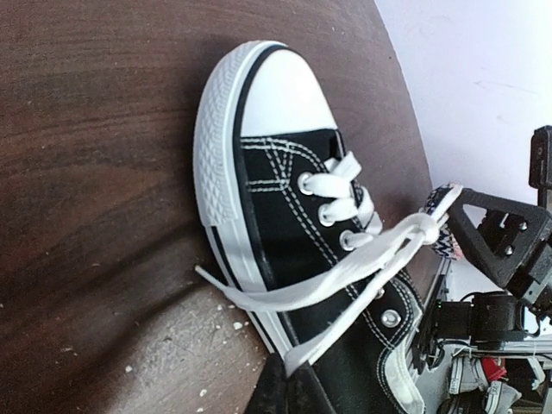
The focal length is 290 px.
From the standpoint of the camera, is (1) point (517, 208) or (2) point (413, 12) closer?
(1) point (517, 208)

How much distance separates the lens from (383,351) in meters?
0.134

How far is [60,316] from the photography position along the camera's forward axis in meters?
0.082

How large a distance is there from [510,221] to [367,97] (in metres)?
0.205

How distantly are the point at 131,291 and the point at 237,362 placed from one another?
0.230 ft

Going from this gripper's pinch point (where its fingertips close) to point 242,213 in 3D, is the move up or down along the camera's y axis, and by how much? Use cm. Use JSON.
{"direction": "up", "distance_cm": 5.4}

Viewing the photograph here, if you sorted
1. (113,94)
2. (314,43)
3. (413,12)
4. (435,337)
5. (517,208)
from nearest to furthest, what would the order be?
1. (113,94)
2. (517,208)
3. (314,43)
4. (435,337)
5. (413,12)

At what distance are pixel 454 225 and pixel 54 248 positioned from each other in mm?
239

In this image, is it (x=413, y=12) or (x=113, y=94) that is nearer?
(x=113, y=94)

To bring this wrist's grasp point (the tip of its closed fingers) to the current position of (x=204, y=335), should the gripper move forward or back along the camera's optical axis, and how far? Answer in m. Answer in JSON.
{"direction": "forward", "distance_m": 0.036}

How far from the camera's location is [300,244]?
0.125m

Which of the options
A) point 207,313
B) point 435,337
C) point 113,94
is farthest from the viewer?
point 435,337

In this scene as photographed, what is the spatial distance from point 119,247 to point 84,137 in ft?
0.155

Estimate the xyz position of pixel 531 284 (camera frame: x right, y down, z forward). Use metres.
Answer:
(0.176, 0.049, 0.150)

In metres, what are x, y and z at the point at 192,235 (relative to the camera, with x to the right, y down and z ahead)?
(-0.042, 0.009, 0.131)

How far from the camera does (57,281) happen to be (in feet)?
0.273

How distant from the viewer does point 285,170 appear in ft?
0.398

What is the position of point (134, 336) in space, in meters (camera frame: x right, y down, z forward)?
(-0.062, 0.051, 0.104)

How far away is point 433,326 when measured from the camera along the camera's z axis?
383mm

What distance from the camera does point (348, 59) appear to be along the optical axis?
0.283 meters

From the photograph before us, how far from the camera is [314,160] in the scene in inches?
5.13

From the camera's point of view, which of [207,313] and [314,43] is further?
[314,43]

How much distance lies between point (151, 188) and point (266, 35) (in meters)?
0.145

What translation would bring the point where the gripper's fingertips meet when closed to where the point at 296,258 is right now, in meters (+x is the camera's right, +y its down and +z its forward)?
(0.005, -0.034, 0.033)

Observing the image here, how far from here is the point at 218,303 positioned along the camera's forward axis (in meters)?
0.138

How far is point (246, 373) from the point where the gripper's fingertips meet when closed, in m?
0.065

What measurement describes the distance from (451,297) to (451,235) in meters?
0.346
